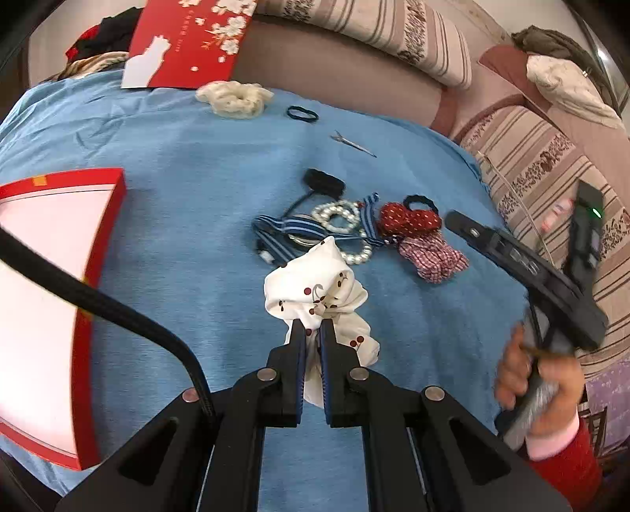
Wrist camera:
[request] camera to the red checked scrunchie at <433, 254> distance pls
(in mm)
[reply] About 256 mm.
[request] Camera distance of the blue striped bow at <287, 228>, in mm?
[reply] About 226 mm.
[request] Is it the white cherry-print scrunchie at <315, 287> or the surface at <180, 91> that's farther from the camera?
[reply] The surface at <180, 91>.
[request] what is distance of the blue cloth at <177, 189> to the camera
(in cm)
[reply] About 21.3 cm.
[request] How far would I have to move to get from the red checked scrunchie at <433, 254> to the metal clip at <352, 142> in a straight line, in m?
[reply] About 0.246 m.
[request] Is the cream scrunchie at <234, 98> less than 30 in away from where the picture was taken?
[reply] Yep.
